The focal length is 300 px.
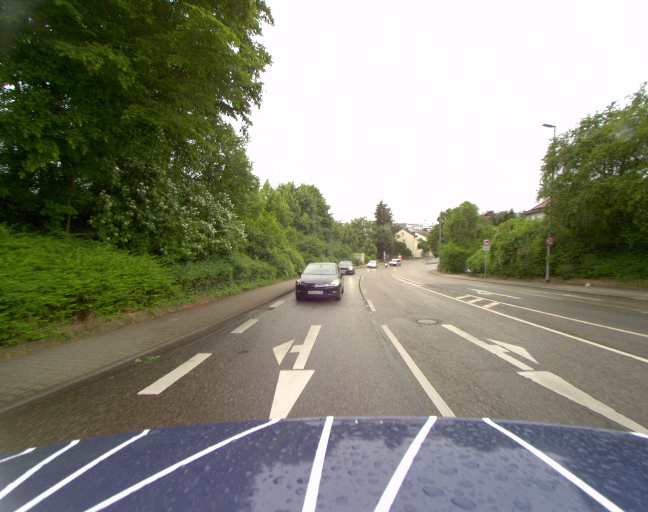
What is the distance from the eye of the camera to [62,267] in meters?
6.13

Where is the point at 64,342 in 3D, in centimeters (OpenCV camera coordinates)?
(-452, 151, 538)

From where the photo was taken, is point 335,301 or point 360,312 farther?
point 335,301

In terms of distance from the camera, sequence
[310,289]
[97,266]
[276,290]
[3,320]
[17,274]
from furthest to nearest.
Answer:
[276,290] → [310,289] → [97,266] → [17,274] → [3,320]

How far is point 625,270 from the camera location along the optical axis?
14950 mm

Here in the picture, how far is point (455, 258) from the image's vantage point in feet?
137

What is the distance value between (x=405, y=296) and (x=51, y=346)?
11320 mm

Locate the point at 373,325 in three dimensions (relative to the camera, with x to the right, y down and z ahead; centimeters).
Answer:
(126, 175, 760)

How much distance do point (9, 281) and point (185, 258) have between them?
4.75 metres

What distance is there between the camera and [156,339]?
626cm

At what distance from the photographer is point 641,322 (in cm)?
759

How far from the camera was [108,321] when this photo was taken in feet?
22.4

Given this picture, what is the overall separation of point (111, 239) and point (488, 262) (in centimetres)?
2880

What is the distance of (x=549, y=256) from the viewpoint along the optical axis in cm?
1920

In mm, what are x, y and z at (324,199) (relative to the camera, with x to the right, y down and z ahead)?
(227, -11051, 60858)

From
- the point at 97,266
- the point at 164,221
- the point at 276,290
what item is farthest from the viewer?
the point at 276,290

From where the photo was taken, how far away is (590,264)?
55.9 ft

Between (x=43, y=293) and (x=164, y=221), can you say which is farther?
(x=164, y=221)

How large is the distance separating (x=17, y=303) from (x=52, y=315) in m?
0.65

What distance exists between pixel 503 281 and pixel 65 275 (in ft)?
82.1

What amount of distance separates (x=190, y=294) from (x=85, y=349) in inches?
173

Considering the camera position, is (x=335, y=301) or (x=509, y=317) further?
(x=335, y=301)

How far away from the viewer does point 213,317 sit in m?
8.44
